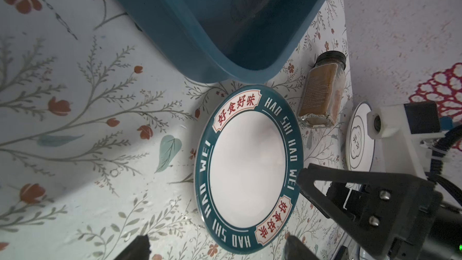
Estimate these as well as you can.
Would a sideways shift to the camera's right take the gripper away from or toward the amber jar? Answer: Toward.
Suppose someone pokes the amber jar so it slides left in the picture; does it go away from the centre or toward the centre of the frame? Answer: Toward the centre.
